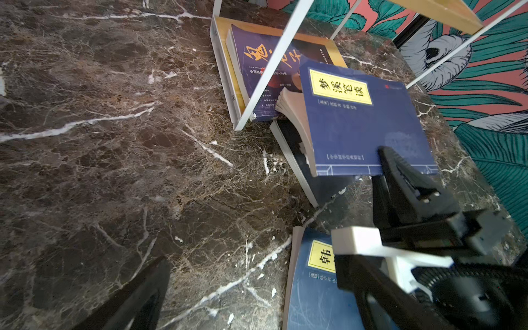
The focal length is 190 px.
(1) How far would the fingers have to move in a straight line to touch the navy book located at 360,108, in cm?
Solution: 21.2 centimetres
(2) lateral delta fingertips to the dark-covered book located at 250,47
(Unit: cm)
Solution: 0.9 centimetres left
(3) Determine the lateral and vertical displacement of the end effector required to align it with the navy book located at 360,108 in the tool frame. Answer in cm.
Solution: 12.7 centimetres right, 3.9 centimetres up
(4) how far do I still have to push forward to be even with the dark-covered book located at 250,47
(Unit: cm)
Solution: 27.8 centimetres
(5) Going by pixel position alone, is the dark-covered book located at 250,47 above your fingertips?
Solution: yes
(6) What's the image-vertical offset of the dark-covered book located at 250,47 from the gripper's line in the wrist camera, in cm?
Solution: 10.5 centimetres up
